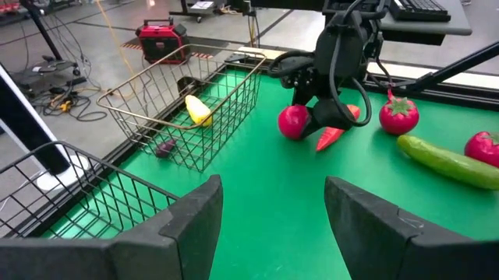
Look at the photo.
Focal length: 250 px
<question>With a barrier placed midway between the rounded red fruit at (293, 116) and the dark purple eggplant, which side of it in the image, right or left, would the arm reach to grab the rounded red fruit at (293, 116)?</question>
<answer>Right.</answer>
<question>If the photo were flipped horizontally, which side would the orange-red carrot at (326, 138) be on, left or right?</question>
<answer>Left.</answer>
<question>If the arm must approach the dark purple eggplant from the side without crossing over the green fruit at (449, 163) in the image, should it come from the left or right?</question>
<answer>Left.</answer>
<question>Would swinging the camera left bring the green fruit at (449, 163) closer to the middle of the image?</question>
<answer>No.</answer>
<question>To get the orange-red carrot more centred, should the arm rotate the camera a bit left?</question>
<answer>No.</answer>
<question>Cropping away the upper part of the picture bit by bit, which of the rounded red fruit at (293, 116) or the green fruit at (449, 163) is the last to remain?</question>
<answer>The green fruit.</answer>
